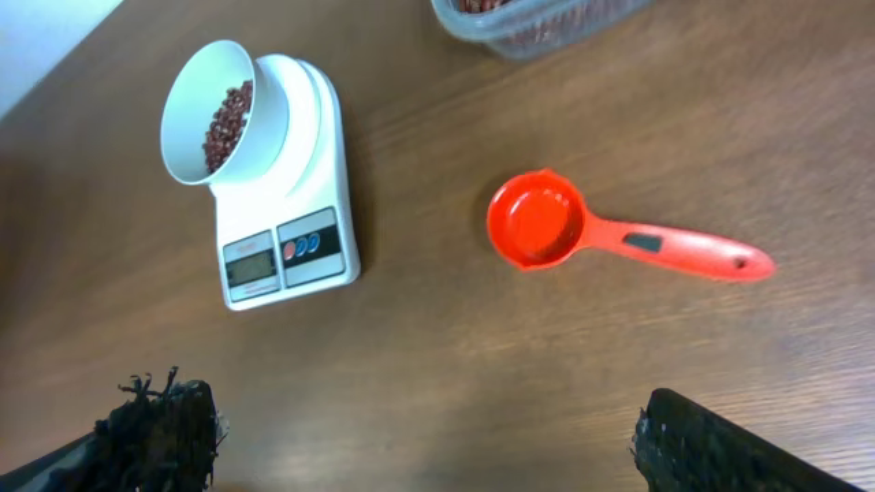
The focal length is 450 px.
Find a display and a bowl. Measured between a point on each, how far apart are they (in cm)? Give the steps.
Display: pixel (250, 268), depth ≈ 40.2 cm
Bowl: pixel (220, 67), depth ≈ 38.4 cm
Difference in the image plane ≈ 17.7 cm
Depth difference = 40.2 − 38.4 = 1.8 cm
Straight-line distance = √(difference in the image plane² + depth difference²) = √(17.7² + 1.8²) = 17.8 cm
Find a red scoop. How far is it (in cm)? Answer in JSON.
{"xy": [542, 224], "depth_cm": 28.3}
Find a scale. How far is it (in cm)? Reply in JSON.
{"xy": [283, 216], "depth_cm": 38.4}
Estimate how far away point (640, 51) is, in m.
0.279
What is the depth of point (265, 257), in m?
0.393
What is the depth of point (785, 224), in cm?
23.1
